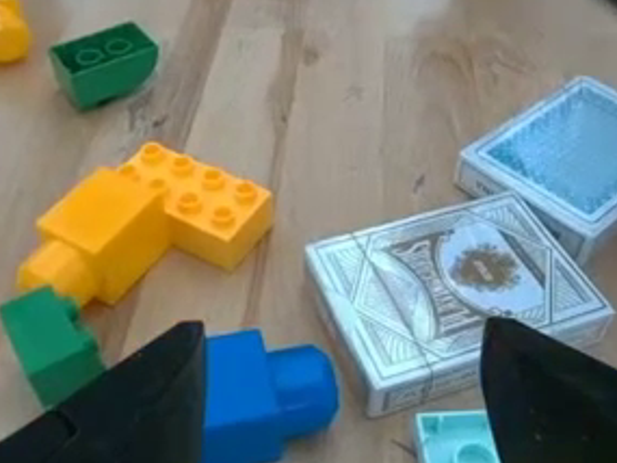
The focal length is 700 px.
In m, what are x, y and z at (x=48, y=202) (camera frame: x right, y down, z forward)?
(-0.115, -0.013, 0.304)

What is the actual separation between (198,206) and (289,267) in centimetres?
4.3

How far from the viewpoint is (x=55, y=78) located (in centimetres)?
36.9

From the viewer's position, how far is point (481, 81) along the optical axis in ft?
1.21

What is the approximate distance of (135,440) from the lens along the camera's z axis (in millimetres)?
69

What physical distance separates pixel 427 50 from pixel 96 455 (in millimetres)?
356

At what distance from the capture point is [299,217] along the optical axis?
0.30m

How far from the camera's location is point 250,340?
0.22 meters

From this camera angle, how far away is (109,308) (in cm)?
26.5

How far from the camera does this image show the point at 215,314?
263 millimetres

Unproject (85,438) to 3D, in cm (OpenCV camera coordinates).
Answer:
(-2.1, 2.0, 6.6)

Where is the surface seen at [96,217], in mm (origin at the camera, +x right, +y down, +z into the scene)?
(-79, -5, 256)

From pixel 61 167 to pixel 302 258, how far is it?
0.407 feet

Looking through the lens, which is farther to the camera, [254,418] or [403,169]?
[403,169]

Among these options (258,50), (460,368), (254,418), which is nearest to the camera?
(254,418)

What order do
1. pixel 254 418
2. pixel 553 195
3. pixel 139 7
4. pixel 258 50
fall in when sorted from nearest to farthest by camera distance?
pixel 254 418
pixel 553 195
pixel 258 50
pixel 139 7

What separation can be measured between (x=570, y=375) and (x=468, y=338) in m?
0.15

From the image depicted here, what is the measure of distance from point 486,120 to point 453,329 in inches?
5.67

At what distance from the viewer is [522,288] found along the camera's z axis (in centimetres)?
24.9

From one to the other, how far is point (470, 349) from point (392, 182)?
0.339 ft

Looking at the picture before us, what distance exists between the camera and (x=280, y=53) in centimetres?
38.6

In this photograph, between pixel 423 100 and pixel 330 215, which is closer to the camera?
pixel 330 215

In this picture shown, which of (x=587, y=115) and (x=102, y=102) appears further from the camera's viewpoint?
(x=102, y=102)
